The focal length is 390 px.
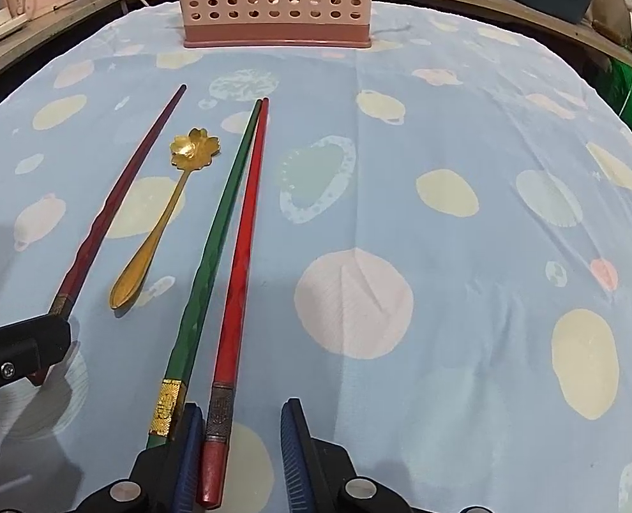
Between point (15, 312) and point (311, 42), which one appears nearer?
point (15, 312)

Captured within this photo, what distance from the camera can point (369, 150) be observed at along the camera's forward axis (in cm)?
21.5

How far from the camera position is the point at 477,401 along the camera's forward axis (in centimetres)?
12.3

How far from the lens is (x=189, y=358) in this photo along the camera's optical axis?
12.7 centimetres

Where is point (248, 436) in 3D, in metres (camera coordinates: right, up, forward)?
(-0.020, -0.056, 0.113)

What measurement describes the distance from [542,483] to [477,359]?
0.053 meters

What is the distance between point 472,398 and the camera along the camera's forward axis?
0.124m

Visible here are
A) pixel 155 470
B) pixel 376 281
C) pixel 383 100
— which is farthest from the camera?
pixel 383 100

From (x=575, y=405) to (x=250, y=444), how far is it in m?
0.124

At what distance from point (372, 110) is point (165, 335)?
7.53 inches

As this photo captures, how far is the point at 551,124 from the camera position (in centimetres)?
26.3

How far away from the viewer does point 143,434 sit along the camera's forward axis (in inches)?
4.32

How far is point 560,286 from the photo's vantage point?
159 mm

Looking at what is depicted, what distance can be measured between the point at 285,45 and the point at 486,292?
0.301 meters

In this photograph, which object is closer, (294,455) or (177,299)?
(294,455)

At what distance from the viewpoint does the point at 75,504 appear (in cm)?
9.0

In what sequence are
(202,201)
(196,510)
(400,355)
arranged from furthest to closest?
(202,201)
(400,355)
(196,510)

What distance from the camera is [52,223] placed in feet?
0.580

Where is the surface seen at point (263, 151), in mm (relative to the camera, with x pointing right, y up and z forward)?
(-27, 58, 212)

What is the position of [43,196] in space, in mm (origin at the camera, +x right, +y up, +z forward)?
(-157, 42, 192)

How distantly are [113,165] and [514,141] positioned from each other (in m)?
0.254

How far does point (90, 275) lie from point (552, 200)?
245 millimetres

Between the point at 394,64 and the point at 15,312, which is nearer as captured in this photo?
the point at 15,312
